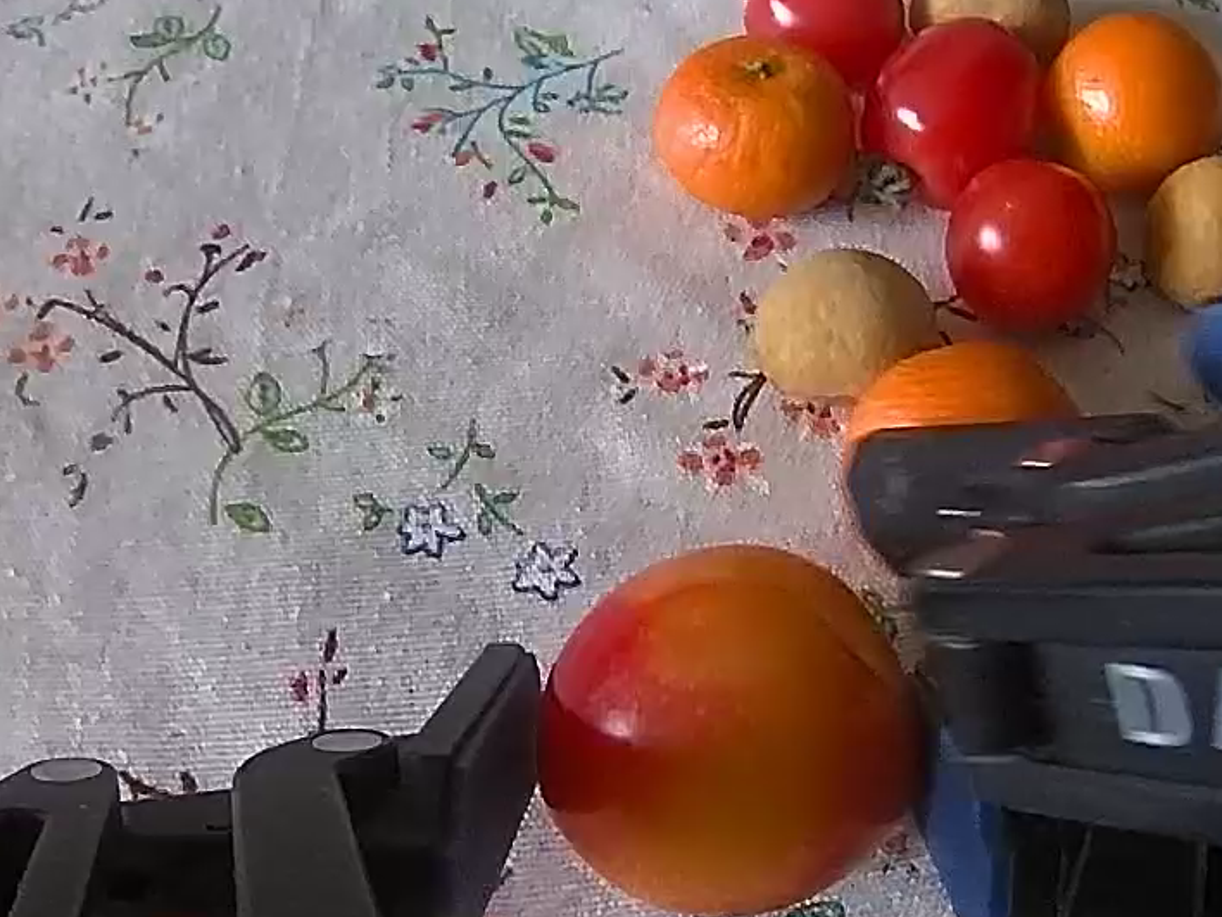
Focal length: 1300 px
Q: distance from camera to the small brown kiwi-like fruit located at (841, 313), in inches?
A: 7.3 inches
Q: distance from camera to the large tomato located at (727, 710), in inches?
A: 4.9 inches
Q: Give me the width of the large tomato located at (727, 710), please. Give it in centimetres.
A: 3.9 centimetres
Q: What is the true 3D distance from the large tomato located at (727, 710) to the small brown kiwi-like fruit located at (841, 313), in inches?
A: 3.0 inches
